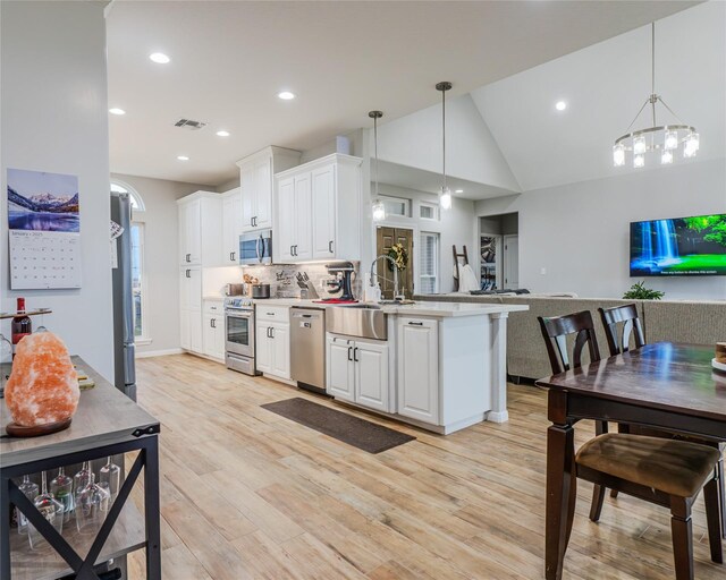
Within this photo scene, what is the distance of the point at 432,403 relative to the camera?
3219mm

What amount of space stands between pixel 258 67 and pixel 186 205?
4017 millimetres

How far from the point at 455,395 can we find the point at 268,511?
1.58m

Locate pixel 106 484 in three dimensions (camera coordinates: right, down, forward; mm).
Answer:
(-832, 630, 1427)

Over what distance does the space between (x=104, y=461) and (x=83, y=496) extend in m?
0.41

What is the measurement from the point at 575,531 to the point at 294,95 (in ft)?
12.3

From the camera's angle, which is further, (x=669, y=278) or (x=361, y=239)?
(x=669, y=278)

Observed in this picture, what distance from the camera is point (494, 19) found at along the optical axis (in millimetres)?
2789

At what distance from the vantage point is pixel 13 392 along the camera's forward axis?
3.45 feet

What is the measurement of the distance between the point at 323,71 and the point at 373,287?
2.07m

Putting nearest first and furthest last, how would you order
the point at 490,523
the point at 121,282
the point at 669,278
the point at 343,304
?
the point at 490,523, the point at 121,282, the point at 343,304, the point at 669,278

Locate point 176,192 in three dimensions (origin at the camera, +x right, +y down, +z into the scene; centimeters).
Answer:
(-302, -159, 713)

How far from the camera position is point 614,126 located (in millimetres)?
6949

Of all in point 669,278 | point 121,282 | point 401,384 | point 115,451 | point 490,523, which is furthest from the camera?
point 669,278

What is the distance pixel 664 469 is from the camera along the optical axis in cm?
155

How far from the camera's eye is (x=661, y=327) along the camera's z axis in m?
3.68

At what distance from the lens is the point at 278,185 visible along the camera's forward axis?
5.40 metres

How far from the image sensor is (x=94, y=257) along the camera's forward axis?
2232 millimetres

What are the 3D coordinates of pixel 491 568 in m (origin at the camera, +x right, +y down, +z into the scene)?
(0.51, 1.11, 1.76)

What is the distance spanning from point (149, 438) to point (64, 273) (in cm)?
141

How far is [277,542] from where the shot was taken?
6.46 feet

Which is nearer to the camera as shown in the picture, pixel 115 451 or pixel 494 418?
pixel 115 451

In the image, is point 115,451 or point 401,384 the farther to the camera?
point 401,384
